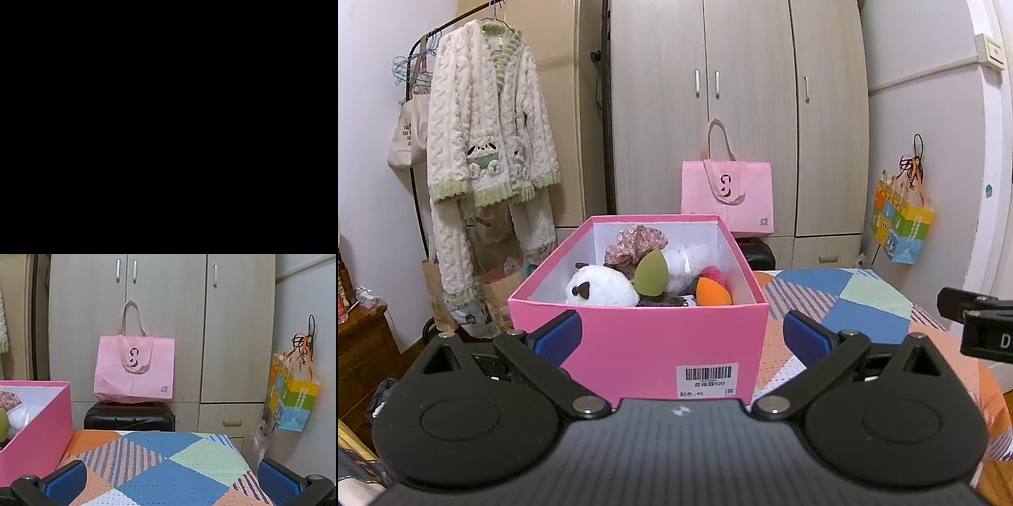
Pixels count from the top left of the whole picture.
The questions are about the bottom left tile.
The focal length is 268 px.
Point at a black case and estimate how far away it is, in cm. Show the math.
Position in the image: (129, 416)
Edges: (85, 415), (175, 416)
Apparent span = sqrt((175 - 85)^2 + (416 - 415)^2) = 90 px
Actual span ≈ 36.0 cm
Depth = focal length * actual span / apparent span = 268 * 36.0 / 90 = 107.2 cm
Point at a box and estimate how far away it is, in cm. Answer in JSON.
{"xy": [8, 451], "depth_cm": 22.7}
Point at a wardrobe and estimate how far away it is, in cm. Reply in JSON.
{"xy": [165, 296], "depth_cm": 109.7}
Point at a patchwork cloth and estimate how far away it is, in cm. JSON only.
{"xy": [176, 476], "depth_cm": 40.0}
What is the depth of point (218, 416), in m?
1.30
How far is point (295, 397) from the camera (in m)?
0.83
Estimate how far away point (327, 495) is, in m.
0.07
